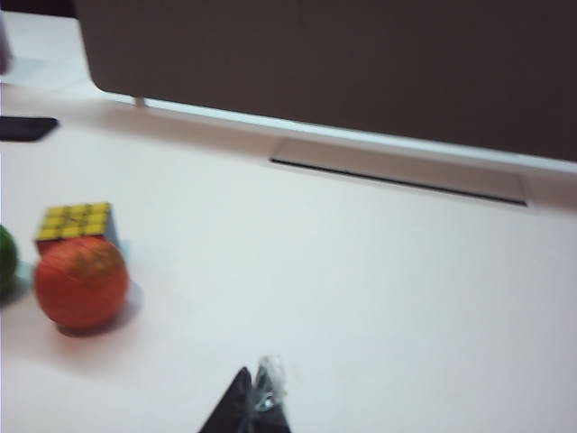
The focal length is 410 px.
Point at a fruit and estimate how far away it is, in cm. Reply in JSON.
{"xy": [81, 275], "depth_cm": 32.1}
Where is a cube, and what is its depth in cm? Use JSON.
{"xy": [63, 223], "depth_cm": 38.4}
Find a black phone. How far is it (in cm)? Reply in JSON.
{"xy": [14, 128], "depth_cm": 67.1}
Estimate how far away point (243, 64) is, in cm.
69.3
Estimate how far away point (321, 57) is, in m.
0.650
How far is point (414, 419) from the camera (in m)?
0.298
